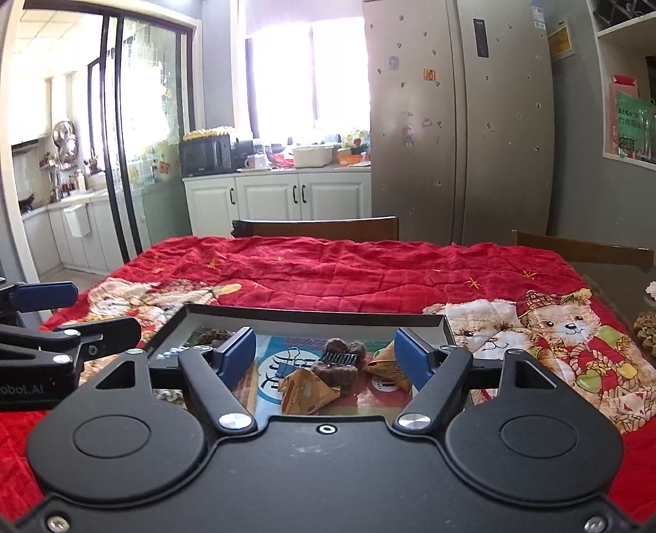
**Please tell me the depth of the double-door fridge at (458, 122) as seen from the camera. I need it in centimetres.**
around 118.0 centimeters

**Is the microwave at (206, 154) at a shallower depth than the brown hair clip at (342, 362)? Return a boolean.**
false

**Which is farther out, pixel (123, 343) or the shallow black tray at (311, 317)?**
the shallow black tray at (311, 317)

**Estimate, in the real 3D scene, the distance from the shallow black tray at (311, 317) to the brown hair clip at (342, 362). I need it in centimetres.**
around 8.4 centimeters

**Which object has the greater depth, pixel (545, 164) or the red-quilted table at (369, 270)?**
pixel (545, 164)

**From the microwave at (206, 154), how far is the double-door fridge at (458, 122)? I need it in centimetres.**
around 162.3 centimeters

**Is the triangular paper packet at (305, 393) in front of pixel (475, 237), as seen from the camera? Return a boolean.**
true

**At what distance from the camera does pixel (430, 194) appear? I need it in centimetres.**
around 134.0 centimeters

